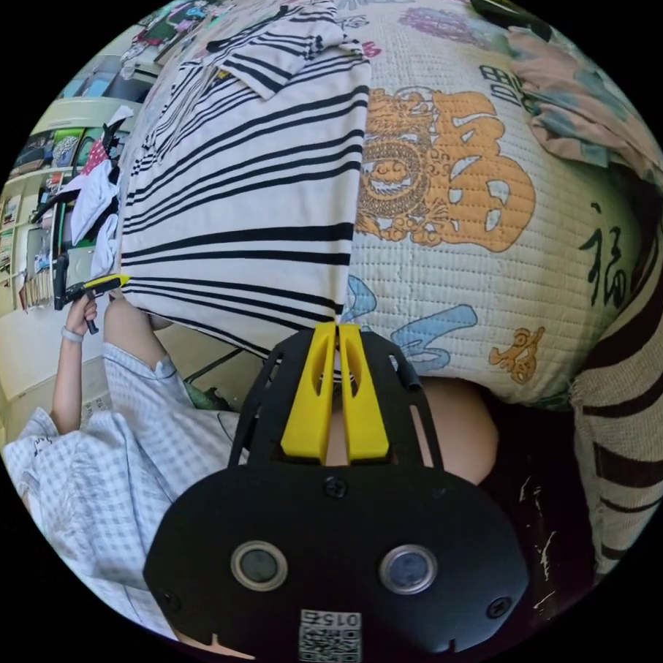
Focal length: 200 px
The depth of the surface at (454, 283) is fourteen centimetres.
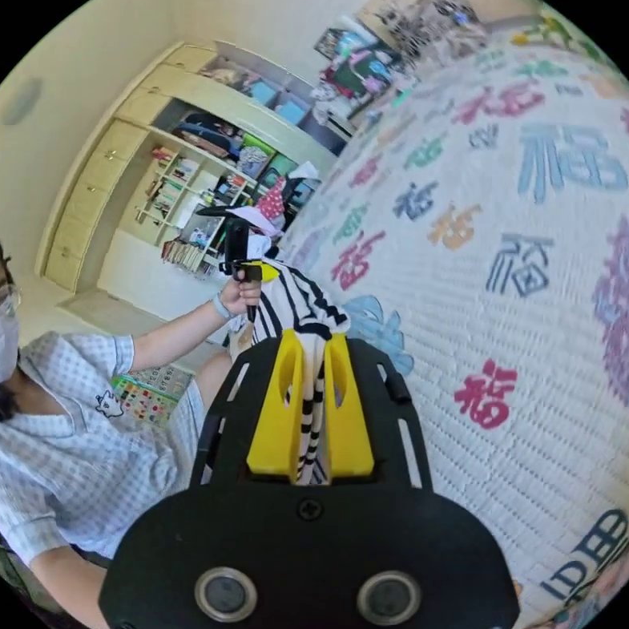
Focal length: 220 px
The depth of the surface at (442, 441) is thirteen centimetres.
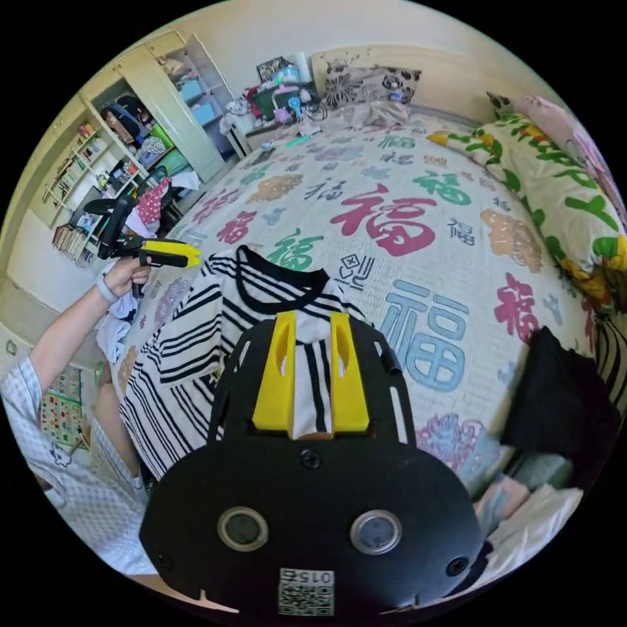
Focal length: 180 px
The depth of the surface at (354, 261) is twenty-eight centimetres.
